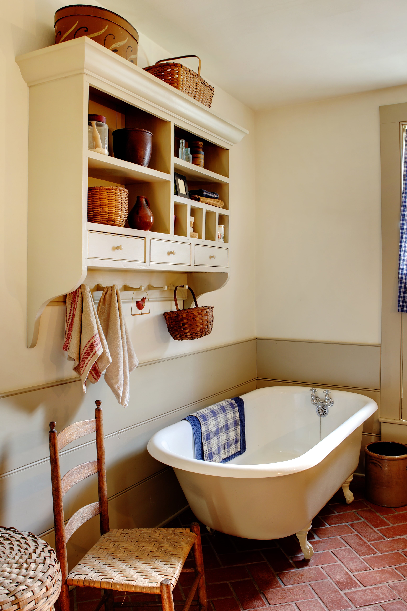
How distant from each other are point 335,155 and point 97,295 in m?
2.21

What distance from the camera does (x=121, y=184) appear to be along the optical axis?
2356 mm

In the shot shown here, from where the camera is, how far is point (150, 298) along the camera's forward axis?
2636mm

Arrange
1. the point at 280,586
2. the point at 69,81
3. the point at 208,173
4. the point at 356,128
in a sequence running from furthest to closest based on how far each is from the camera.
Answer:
the point at 356,128 → the point at 208,173 → the point at 280,586 → the point at 69,81

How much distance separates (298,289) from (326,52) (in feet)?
5.30

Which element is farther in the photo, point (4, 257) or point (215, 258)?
point (215, 258)

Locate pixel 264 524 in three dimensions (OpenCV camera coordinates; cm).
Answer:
(29, 103, 216)

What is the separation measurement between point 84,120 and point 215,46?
4.32 ft

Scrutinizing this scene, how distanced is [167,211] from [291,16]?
3.85ft

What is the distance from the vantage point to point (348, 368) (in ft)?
11.4

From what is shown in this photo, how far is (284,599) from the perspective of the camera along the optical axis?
208 cm

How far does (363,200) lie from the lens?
135 inches

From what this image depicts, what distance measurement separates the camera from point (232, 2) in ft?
7.50

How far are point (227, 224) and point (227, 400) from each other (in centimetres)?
111

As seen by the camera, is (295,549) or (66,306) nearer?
(66,306)

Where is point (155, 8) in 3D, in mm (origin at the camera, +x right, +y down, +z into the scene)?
(-229, -1420, 2332)

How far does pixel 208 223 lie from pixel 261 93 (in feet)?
4.45

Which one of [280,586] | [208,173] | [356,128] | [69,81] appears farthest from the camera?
[356,128]

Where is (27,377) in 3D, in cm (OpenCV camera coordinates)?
(-71, 29, 192)

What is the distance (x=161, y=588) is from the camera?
152 centimetres

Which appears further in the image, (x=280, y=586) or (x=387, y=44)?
(x=387, y=44)

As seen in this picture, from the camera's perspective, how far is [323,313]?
3578 mm

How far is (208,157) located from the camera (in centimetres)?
283
